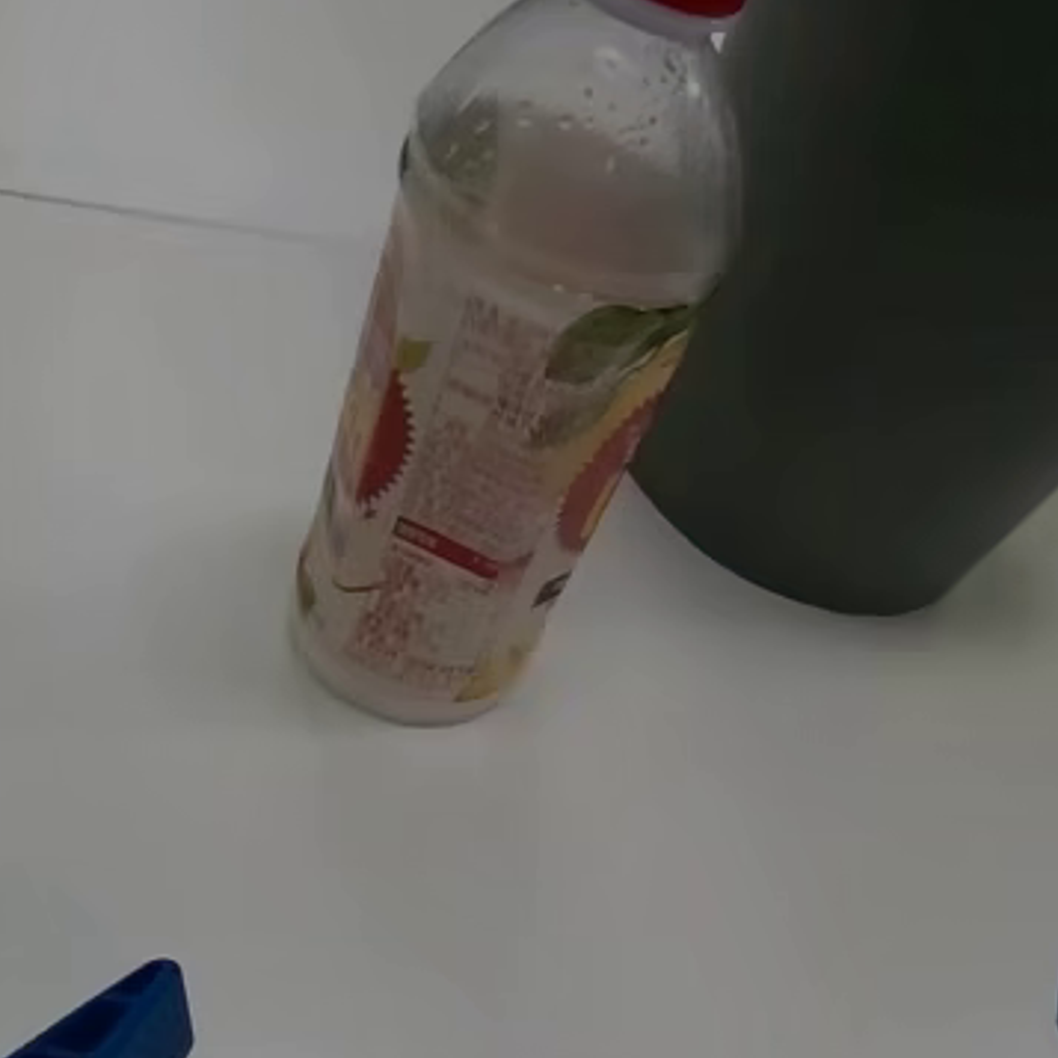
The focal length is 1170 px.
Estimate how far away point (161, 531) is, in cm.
32.1
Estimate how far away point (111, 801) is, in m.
0.27
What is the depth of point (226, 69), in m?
0.47
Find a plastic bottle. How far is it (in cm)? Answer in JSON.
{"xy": [558, 220], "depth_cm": 20.6}
